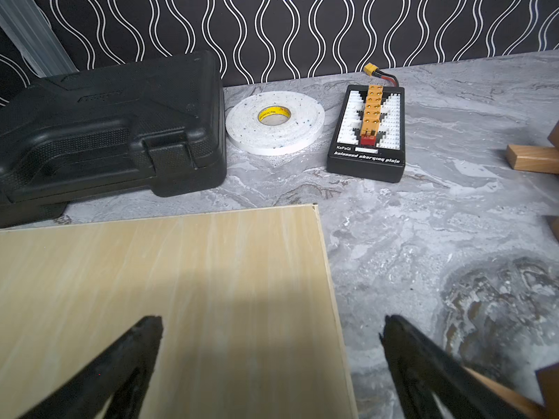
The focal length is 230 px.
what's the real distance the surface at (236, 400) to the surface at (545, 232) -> About 0.243 metres
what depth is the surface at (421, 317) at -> About 0.152 metres
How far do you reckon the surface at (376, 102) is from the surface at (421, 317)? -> About 0.211 metres
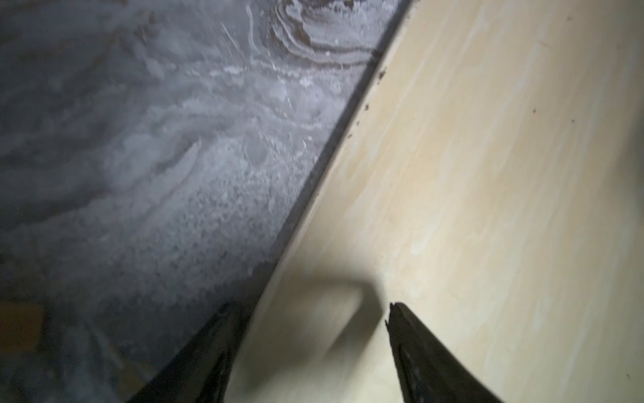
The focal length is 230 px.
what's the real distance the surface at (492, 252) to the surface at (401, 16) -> About 0.120 metres
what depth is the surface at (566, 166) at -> About 0.127 metres
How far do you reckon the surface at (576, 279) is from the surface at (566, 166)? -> About 0.059 metres
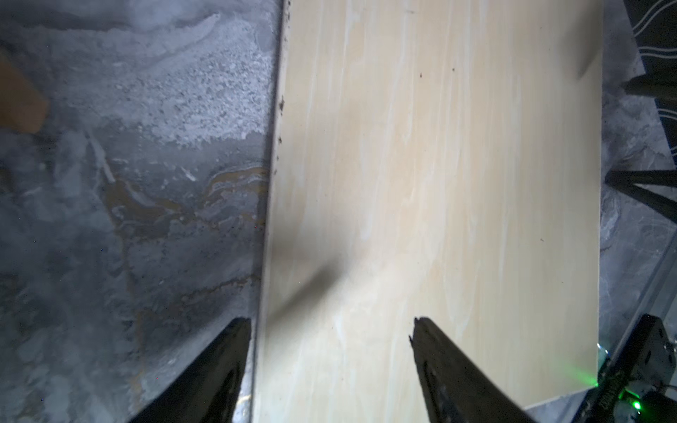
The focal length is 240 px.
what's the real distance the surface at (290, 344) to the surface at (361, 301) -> About 0.044 metres
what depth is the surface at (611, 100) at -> About 0.240 metres
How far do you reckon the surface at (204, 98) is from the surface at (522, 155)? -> About 0.222 metres
